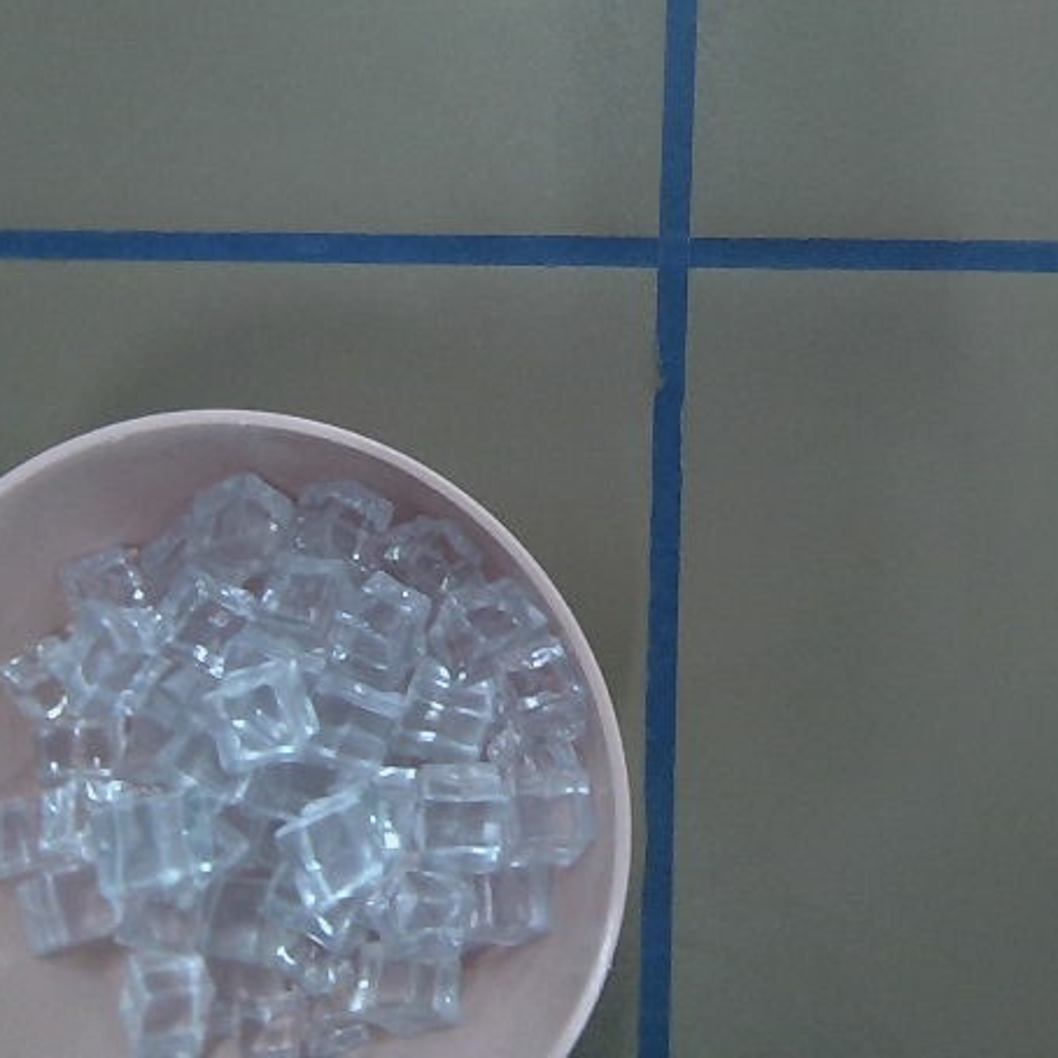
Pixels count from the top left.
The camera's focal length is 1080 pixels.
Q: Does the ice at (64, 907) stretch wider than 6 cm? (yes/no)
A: no
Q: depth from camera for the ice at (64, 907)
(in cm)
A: 31.3 cm
